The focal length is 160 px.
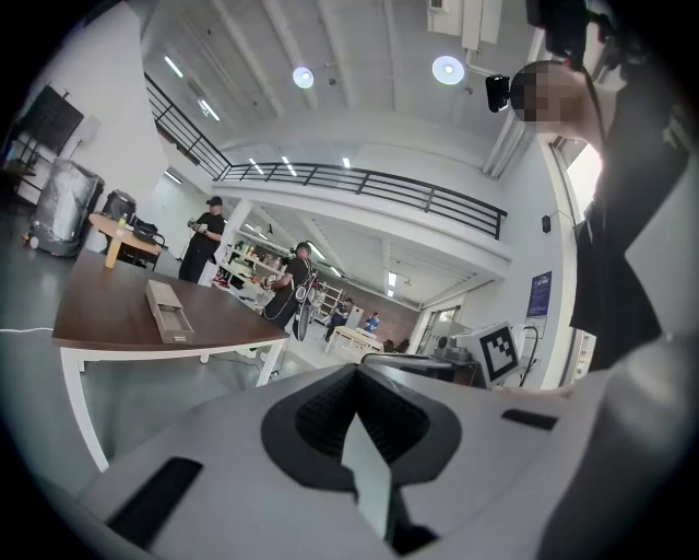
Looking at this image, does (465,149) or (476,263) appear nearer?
(476,263)

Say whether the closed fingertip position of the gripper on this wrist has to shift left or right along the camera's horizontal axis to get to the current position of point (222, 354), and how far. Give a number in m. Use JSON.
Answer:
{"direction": "left", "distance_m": 1.458}

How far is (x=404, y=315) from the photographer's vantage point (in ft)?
21.91

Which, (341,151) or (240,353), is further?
(341,151)

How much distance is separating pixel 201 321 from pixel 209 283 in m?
3.41

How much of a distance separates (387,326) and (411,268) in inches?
136.79

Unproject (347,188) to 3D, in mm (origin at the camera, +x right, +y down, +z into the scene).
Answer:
(-82, -1799, 2940)

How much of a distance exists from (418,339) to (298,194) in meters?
6.35

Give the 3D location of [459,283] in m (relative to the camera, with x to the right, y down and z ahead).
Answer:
(2.516, 0.043, 3.498)

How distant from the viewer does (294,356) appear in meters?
3.20

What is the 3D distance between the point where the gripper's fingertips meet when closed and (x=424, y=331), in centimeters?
702.1

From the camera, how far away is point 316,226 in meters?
3.85

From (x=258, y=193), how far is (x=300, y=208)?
1416 mm

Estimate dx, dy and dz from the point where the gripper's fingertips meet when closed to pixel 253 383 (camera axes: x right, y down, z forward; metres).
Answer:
(-0.993, 0.966, 1.259)

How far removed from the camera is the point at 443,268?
10.527 feet

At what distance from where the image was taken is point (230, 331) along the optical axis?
0.71m

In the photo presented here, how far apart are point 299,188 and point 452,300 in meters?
4.39

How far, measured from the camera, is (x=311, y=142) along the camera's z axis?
4477 millimetres

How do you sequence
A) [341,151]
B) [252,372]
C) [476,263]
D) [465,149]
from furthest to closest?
[341,151] → [465,149] → [476,263] → [252,372]

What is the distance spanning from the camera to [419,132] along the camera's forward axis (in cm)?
274.7

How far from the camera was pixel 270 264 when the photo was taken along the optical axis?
9.356 feet

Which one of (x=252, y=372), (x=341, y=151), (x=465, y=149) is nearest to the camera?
(x=252, y=372)

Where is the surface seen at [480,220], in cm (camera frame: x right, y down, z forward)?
(218.4, -105.4, 232.3)

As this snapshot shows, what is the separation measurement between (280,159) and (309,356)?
291.06 inches

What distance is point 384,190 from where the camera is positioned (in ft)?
9.02

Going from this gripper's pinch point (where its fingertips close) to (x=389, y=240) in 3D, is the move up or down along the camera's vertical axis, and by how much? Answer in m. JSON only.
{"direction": "up", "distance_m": 0.732}

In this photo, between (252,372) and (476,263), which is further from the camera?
(476,263)
